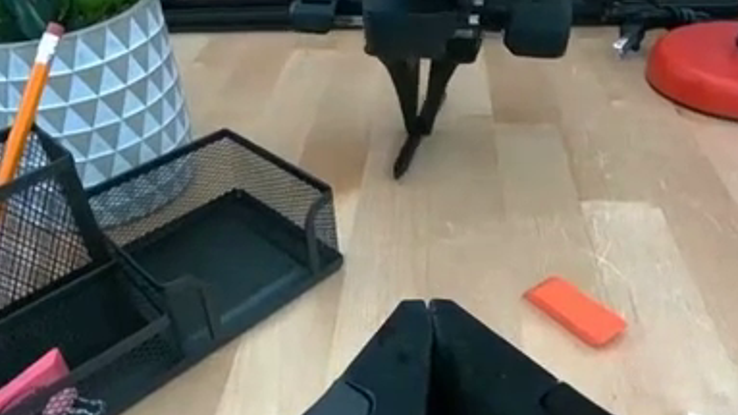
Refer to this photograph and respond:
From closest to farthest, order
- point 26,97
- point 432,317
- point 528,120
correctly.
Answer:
point 432,317 < point 26,97 < point 528,120

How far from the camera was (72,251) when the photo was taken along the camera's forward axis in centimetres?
29.9

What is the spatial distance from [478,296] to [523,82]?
268mm

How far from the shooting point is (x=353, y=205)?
1.323ft

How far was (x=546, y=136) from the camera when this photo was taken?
46.4cm

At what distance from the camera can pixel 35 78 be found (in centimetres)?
29.2

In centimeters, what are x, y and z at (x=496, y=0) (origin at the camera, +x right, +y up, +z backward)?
(7.4, 12.0, -36.9)

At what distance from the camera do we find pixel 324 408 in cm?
6.7

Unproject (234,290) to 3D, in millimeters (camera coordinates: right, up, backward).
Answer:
(-74, -45, -337)

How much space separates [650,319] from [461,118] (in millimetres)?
229

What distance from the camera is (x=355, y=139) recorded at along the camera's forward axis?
471mm

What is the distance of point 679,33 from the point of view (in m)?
0.54

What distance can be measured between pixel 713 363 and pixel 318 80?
0.39m

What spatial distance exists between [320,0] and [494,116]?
159 millimetres

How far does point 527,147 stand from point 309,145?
0.522ft

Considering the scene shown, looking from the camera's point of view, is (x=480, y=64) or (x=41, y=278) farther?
(x=480, y=64)

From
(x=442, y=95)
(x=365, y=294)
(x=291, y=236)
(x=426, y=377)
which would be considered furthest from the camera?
(x=442, y=95)

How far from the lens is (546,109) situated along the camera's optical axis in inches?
19.60

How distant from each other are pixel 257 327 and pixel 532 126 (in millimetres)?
271

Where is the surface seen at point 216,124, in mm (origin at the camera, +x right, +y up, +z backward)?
(-123, 67, -501)

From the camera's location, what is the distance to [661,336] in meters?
0.30

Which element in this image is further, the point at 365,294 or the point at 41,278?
the point at 365,294

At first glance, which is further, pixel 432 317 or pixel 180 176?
pixel 180 176
